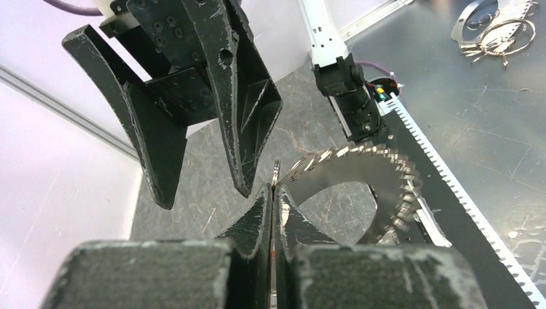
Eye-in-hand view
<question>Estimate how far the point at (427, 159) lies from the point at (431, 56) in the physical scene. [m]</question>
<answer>It's about 0.262 m.</answer>
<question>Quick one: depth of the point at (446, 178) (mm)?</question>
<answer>It's roughly 459 mm from the lens.</answer>
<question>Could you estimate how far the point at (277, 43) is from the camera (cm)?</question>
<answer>The depth is 81.9 cm.</answer>
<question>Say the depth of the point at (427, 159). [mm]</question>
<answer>The camera is 491 mm from the point at (427, 159).</answer>
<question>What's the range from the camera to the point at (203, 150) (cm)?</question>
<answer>About 87.8 cm from the camera.</answer>
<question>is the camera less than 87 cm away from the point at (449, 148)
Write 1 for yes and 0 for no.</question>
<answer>1</answer>
